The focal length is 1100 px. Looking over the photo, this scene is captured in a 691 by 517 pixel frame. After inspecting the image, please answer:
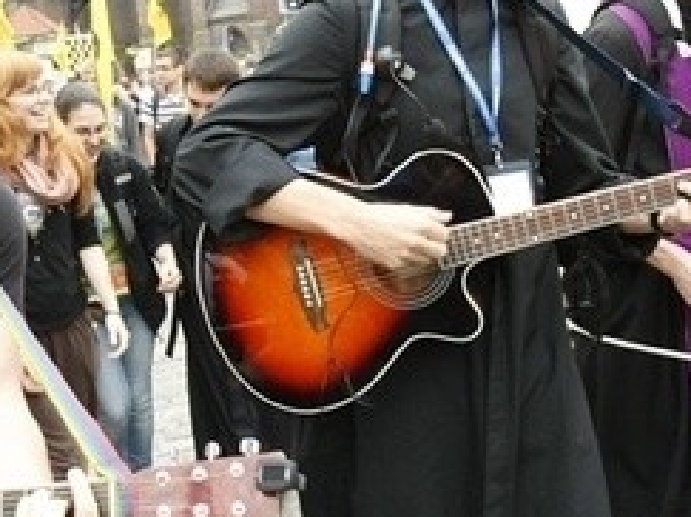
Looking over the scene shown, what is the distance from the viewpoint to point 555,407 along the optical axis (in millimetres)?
2480

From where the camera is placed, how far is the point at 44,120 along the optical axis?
180 inches

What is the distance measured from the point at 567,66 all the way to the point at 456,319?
73 cm

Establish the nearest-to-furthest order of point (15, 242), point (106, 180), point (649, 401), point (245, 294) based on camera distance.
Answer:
point (15, 242) < point (245, 294) < point (649, 401) < point (106, 180)

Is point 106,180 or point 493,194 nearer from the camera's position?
point 493,194

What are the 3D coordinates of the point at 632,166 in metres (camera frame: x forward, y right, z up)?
(3.16, 0.83, 0.27)

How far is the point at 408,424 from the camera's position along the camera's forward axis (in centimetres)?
252

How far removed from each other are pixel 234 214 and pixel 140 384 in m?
3.07

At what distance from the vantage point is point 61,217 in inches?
180

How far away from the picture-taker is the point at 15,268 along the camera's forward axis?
90.4 inches

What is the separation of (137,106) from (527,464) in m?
12.1

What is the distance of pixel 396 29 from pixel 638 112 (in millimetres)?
994

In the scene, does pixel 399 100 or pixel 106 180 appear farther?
pixel 106 180

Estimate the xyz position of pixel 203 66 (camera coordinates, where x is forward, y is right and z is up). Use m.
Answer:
(5.89, -0.75, 1.02)

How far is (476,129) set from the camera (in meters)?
2.52

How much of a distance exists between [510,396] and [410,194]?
51cm

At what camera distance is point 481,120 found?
252 centimetres

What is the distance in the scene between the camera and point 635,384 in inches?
129

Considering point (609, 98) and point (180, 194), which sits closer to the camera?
point (180, 194)

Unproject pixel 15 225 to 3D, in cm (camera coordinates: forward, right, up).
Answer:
(230, -68, 7)

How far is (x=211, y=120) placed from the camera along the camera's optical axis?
2.52 m

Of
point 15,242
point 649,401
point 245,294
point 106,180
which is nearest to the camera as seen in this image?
point 15,242

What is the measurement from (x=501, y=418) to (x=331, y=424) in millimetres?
467
